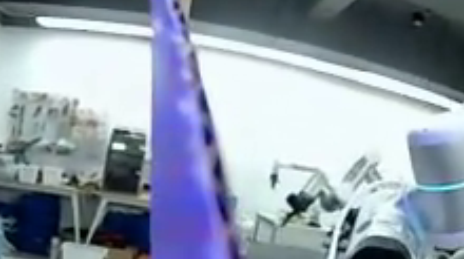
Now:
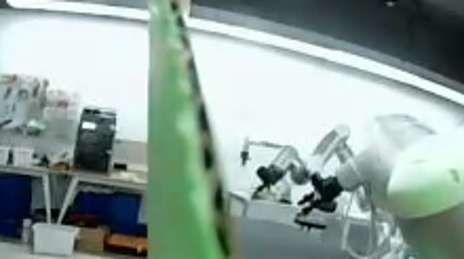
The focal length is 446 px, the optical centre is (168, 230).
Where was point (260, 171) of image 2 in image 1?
[290, 198]
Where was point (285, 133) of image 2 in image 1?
[313, 156]
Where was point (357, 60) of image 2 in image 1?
[385, 81]
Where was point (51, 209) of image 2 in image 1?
[80, 228]
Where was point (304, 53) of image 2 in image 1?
[333, 74]
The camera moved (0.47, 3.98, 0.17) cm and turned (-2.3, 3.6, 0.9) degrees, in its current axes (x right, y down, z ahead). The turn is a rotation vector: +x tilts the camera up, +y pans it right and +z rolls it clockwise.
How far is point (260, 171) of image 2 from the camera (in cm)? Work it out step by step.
In image 1: (290, 198)
Lens distortion: small
Without the rotation = (290, 198) rotated by (2.3, -3.6, -0.9) degrees = (260, 179)
Shift in y = 179 − 171 = 8 px, too small to triangulate
Depth by eye ≈ 219.5 cm
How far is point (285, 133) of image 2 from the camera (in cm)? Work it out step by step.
In image 1: (313, 156)
Lens distortion: too large to triangulate
Depth by eye ≈ 487.5 cm
